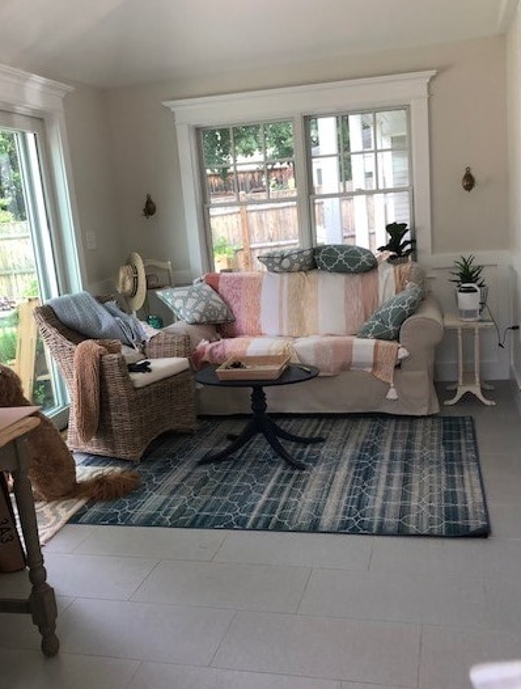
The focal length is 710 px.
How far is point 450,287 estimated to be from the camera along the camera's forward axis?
16.9ft

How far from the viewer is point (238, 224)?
219 inches

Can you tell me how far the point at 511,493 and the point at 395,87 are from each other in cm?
303

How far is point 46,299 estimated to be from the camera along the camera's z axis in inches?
188

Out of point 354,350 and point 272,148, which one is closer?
point 354,350

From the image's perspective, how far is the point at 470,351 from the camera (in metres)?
5.12

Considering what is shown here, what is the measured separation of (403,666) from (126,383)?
7.39 ft

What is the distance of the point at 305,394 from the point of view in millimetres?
4485

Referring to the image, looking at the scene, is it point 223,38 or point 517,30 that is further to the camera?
point 223,38

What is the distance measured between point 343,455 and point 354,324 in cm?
128

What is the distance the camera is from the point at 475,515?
2.93 meters

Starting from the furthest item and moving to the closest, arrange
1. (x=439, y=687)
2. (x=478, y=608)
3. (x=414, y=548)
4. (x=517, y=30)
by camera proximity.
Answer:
(x=517, y=30)
(x=414, y=548)
(x=478, y=608)
(x=439, y=687)

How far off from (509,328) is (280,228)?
1.84m

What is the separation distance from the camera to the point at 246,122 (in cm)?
531

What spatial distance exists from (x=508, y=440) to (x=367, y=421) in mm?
872

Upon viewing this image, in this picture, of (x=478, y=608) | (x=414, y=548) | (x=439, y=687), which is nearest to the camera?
(x=439, y=687)

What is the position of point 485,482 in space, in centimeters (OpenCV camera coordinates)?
(104, 64, 327)

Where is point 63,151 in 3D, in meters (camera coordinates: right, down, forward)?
(-1.32, -1.29, 4.79)

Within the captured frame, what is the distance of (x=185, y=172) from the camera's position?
214 inches

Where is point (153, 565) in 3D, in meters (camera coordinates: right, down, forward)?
(-0.42, 0.87, 2.77)

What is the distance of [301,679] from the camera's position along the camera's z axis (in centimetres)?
202

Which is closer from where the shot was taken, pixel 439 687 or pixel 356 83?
pixel 439 687

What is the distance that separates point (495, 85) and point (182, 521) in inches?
141
